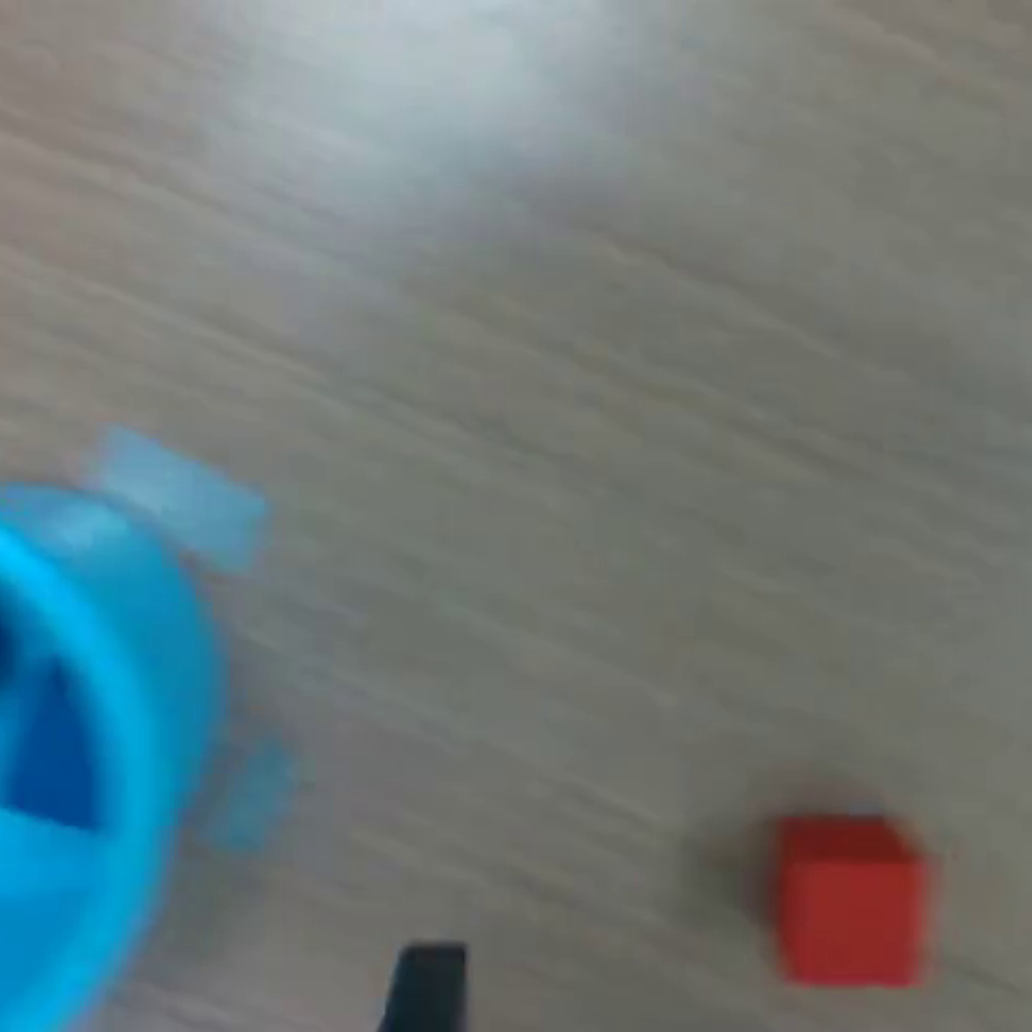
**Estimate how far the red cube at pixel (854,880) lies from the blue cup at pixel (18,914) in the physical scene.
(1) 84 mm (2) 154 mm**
(2)

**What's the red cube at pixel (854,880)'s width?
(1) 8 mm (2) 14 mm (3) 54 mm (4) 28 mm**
(4)

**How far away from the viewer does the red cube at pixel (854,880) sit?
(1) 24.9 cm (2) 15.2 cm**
(1)

